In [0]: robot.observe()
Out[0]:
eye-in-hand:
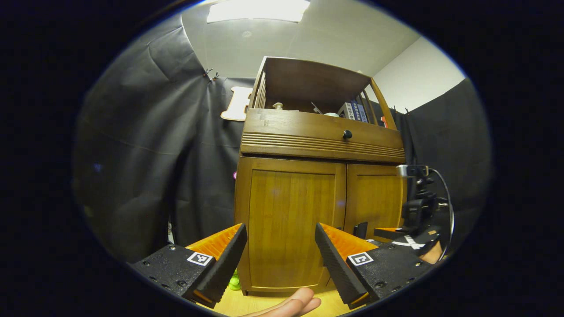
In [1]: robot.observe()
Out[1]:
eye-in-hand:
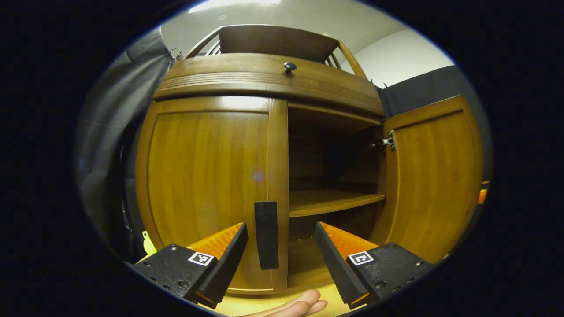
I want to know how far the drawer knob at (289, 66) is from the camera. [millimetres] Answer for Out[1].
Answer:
209 mm.
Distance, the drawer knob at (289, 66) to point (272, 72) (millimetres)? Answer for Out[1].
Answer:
36 mm.
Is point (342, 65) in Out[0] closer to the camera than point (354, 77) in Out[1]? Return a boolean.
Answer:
False
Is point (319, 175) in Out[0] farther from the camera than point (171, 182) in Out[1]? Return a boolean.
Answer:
True
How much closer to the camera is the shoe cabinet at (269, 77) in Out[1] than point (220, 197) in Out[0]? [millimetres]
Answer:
415 mm.
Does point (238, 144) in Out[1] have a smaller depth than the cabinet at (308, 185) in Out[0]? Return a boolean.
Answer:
True
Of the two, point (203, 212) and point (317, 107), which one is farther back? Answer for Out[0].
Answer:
Point (317, 107).
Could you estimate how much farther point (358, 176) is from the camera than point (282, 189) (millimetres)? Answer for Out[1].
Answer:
167 mm.
